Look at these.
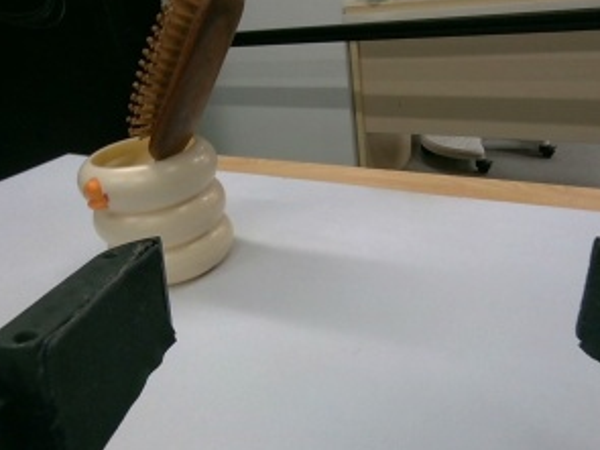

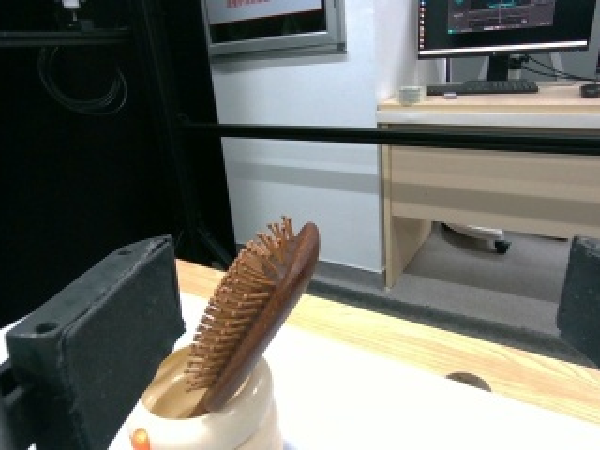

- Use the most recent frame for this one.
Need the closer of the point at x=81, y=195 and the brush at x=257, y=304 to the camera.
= brush at x=257, y=304
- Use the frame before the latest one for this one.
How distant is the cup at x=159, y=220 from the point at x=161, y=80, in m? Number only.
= 0.10
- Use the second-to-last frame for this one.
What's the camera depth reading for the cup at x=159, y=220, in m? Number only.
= 0.33
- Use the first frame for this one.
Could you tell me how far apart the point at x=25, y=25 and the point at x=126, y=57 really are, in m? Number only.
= 0.29
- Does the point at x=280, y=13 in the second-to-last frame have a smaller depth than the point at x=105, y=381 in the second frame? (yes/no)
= No.
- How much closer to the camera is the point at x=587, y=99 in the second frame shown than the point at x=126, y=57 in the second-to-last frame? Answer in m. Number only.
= 0.41
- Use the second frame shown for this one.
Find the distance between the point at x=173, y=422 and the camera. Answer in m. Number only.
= 0.26
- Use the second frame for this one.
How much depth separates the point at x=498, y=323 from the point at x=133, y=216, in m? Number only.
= 0.27
